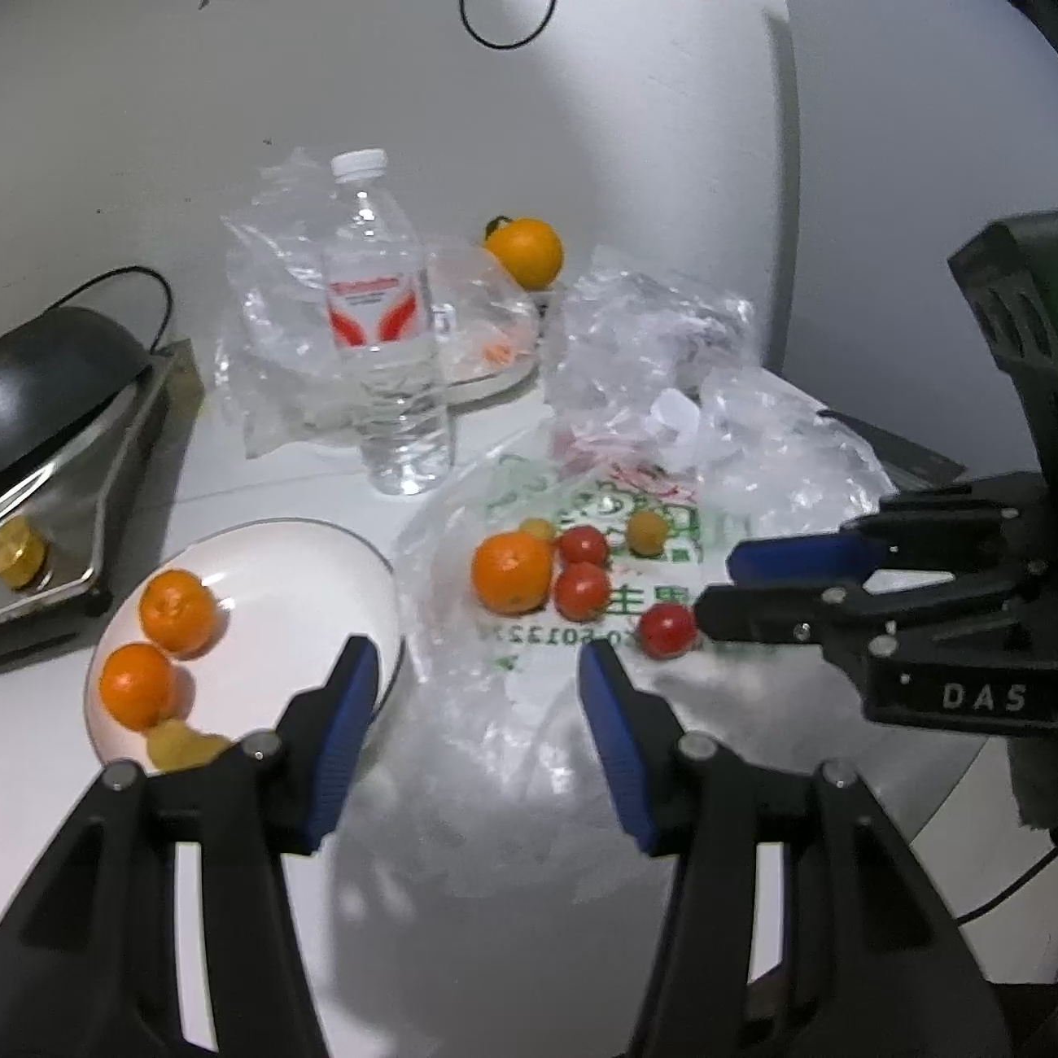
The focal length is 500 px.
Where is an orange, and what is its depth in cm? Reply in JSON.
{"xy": [511, 570], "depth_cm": 23.2}
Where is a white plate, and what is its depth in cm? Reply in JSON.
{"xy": [295, 585], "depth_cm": 26.6}
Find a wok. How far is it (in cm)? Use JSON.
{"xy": [68, 380], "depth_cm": 30.7}
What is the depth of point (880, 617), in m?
0.084
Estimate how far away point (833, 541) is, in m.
0.134
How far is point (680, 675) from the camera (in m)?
0.212
